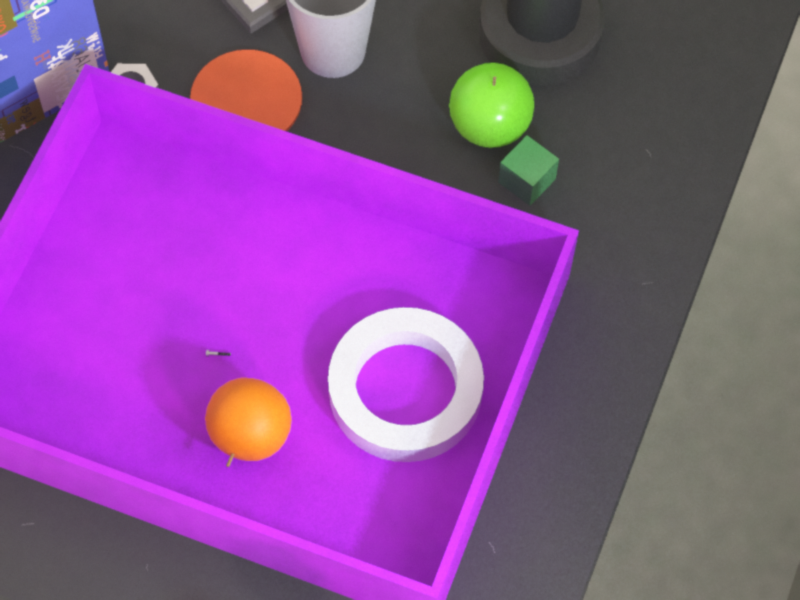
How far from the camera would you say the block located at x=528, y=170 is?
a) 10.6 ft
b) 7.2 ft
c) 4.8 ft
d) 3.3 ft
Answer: c) 4.8 ft
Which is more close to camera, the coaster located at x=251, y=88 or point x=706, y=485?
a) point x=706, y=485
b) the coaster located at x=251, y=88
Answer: b) the coaster located at x=251, y=88
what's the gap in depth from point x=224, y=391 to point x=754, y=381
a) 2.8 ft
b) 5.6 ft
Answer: a) 2.8 ft
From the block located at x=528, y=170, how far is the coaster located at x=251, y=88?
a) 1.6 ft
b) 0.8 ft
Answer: b) 0.8 ft
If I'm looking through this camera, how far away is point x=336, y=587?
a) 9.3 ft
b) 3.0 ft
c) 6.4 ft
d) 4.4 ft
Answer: d) 4.4 ft
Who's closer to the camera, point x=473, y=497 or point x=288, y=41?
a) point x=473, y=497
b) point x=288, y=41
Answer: a) point x=473, y=497
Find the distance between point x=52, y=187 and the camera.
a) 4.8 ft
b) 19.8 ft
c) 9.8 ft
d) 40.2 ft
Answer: a) 4.8 ft
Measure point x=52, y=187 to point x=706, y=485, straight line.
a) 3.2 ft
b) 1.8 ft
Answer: a) 3.2 ft
